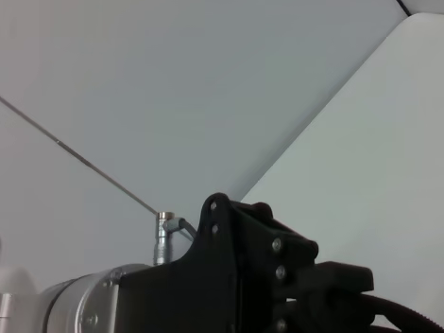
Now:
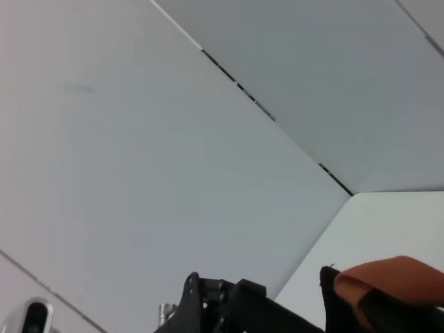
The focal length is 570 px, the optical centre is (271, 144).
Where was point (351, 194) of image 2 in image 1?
[409, 12]
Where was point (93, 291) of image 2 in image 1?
[69, 111]
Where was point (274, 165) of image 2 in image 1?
out of view
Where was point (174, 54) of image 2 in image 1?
out of view
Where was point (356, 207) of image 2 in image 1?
[414, 31]
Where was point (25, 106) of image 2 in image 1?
out of view
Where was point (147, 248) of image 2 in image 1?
[140, 62]
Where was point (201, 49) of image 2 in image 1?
out of view
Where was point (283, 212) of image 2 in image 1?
[317, 28]
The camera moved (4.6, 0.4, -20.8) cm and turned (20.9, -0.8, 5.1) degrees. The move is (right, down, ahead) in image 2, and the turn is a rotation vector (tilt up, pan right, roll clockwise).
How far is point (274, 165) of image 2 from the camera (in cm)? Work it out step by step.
Same point in image 1: out of view, so can't triangulate
Depth ≈ 92.9 cm
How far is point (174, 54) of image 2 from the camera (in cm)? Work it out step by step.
Same point in image 1: out of view, so can't triangulate
Depth ≈ 87.9 cm
